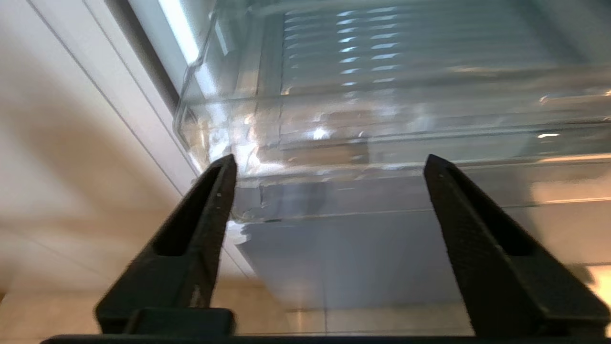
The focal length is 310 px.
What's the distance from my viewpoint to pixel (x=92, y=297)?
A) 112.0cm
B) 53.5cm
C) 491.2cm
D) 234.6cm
A
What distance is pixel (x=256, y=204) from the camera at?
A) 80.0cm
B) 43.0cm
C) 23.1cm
B
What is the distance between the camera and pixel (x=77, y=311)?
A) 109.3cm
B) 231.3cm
A
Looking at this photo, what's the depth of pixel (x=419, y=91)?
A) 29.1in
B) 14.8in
B
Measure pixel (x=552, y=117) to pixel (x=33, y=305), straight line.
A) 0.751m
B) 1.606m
B
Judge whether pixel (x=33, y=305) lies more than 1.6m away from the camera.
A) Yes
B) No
B
